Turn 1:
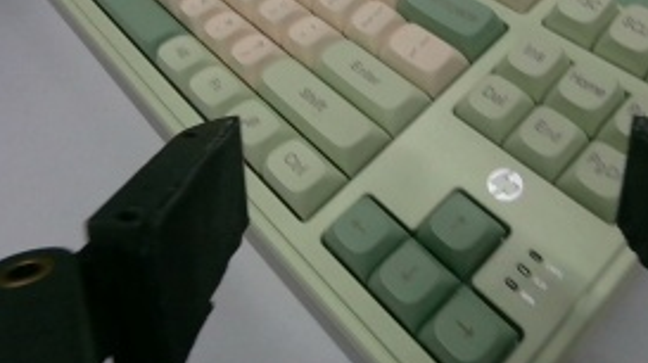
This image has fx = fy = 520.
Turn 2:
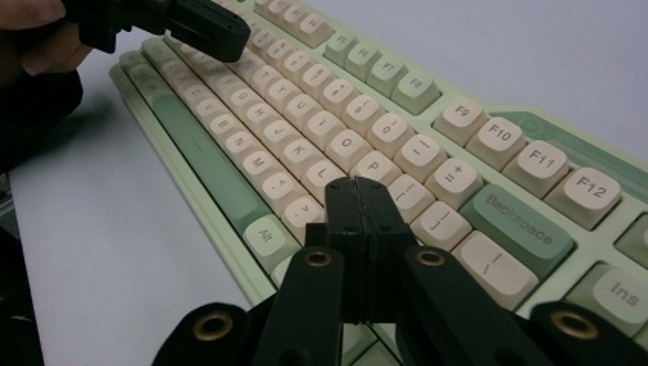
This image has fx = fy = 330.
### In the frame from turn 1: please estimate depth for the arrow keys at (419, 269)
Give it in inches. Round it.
~5 in

